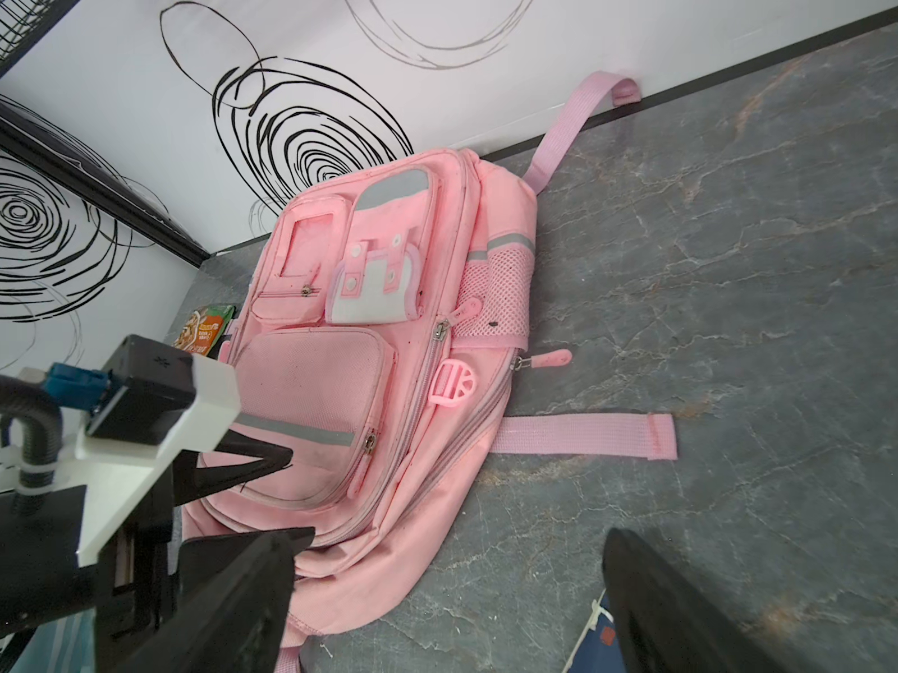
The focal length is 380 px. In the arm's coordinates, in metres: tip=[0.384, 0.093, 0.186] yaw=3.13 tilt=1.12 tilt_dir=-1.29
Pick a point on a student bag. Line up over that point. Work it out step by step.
Student bag: pixel (328, 379)
Where the gripper would land: (593, 571)
Error right in the picture: about -0.181 m
Error up in the picture: about 0.137 m
Picture right, in the arm's axes = (cos(yaw), sin(yaw)) = (cos(3.13), sin(3.13)) = (-1.000, 0.012)
Picture up, in the arm's axes = (-sin(yaw), cos(yaw)) = (-0.012, -1.000)
Move = error right * picture right + error up * picture up = -0.181 * (-1.000, 0.012) + 0.137 * (-0.012, -1.000) = (0.179, -0.139) m
Target = tip + move = (0.384, 0.093) + (0.179, -0.139) = (0.563, -0.046) m
Distance to move = sqrt(0.179^2 + (-0.139)^2) = 0.227 m
Already lined up (within 0.02 m)? 0.227 >= 0.02, so no
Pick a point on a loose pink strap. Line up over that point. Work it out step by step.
Loose pink strap: pixel (583, 436)
Where the gripper would land: (593, 571)
Error right in the picture: about 0.009 m (as if seen from straight overhead; perspective puts the point's pixel left of the landing spot)
Error up in the picture: about 0.074 m
Picture right, in the arm's axes = (cos(yaw), sin(yaw)) = (cos(3.13), sin(3.13)) = (-1.000, 0.012)
Picture up, in the arm's axes = (-sin(yaw), cos(yaw)) = (-0.012, -1.000)
Move = error right * picture right + error up * picture up = 0.009 * (-1.000, 0.012) + 0.074 * (-0.012, -1.000) = (-0.010, -0.074) m
Target = tip + move = (0.384, 0.093) + (-0.010, -0.074) = (0.374, 0.019) m
Distance to move = sqrt((-0.010)^2 + (-0.074)^2) = 0.075 m
Already lined up (within 0.02 m)? 0.075 >= 0.02, so no
